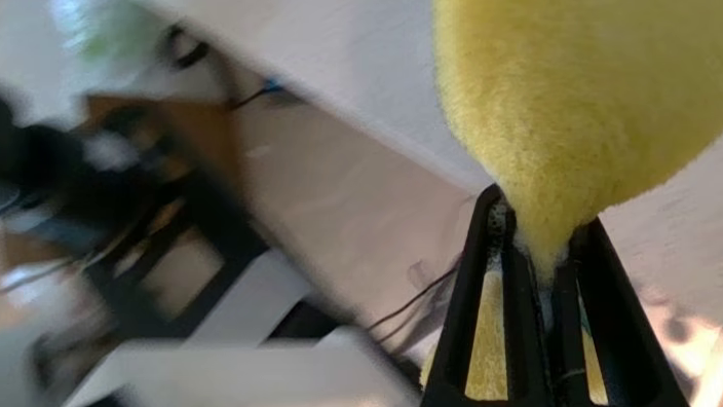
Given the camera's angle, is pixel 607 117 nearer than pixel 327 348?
Yes

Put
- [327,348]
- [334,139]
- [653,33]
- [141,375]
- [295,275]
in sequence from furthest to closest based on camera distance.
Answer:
[334,139]
[295,275]
[327,348]
[141,375]
[653,33]

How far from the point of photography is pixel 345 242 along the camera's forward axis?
5.344 ft

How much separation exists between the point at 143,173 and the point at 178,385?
33.2 cm

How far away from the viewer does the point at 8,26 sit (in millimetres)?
2641

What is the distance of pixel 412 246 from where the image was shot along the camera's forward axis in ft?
4.945

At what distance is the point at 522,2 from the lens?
9.9cm

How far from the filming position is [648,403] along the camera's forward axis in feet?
0.257

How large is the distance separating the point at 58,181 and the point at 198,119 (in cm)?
129.3

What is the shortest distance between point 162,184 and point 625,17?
1.754 feet

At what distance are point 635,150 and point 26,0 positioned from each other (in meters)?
2.852

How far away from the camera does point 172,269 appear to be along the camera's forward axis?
58.2 cm

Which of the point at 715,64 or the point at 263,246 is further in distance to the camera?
the point at 263,246

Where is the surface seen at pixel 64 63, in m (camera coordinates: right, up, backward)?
(-0.956, 0.456, -2.366)

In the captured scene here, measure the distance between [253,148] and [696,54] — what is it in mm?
1773

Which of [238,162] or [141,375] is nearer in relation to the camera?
[141,375]

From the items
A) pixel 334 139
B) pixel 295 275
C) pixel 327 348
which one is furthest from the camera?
pixel 334 139

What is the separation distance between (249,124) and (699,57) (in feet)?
5.878

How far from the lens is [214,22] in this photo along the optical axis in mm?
547

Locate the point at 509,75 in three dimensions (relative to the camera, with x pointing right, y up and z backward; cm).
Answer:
(2.3, 2.0, -10.0)

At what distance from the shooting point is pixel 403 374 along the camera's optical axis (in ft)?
1.605

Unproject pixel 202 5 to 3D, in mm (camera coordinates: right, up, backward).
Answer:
(-122, 156, -556)

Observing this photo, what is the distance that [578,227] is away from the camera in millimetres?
105
